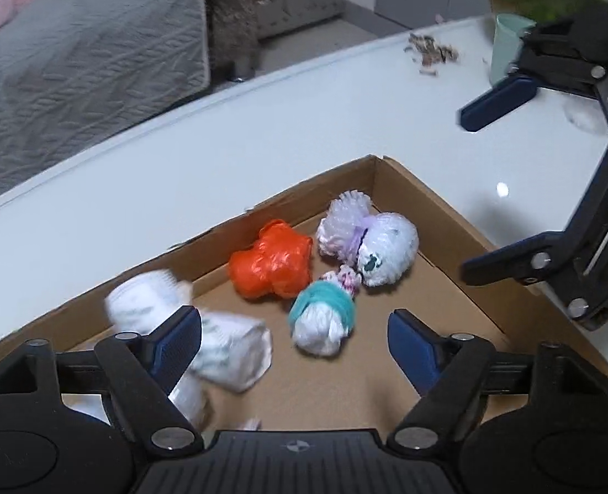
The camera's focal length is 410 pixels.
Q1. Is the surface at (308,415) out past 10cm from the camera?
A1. Yes.

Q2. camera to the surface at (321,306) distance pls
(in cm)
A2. 22.4cm.

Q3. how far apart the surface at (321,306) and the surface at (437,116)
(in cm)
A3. 24.5cm.

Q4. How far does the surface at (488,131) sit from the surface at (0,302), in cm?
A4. 46.3cm.

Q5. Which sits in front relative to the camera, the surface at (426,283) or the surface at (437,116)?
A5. The surface at (426,283).

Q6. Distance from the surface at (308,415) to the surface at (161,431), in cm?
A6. 16.2cm.

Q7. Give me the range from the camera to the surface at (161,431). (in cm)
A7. 6.3cm.

